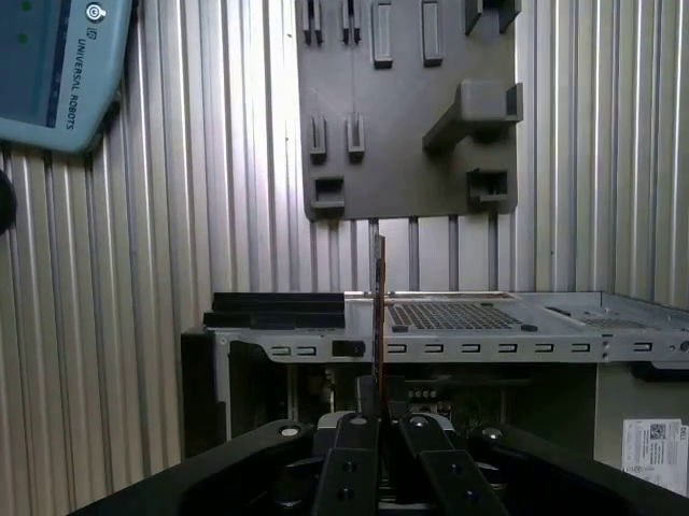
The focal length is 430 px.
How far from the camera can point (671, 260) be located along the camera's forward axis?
418 millimetres

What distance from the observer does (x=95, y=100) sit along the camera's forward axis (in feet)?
1.226

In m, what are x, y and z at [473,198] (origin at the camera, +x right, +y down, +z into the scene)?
(0.119, -0.060, 0.395)

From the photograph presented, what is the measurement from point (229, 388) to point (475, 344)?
15.2 cm

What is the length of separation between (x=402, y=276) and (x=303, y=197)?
124mm

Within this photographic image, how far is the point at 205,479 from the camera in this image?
0.280 ft

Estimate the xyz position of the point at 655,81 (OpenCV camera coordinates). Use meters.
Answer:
(0.300, -0.176, 0.408)

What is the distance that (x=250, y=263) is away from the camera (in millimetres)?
420

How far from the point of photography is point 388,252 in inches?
16.51

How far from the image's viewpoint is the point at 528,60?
1.337ft

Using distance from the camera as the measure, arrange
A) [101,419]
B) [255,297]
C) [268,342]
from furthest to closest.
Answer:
[101,419]
[255,297]
[268,342]

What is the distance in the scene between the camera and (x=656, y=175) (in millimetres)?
413

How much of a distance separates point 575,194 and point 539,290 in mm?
101

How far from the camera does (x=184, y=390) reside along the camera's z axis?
25.6 cm

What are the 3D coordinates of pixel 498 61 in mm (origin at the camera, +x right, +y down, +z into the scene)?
(147, -192, 402)

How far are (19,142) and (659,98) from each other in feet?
1.982

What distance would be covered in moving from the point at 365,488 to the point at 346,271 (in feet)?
1.120

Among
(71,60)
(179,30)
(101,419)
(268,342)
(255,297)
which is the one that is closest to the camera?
(268,342)

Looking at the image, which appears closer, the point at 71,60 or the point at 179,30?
the point at 71,60

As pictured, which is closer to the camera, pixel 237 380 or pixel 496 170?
pixel 237 380

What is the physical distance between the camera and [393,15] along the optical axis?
395 millimetres

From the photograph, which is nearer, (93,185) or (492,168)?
(492,168)

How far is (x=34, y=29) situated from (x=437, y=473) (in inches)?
18.88
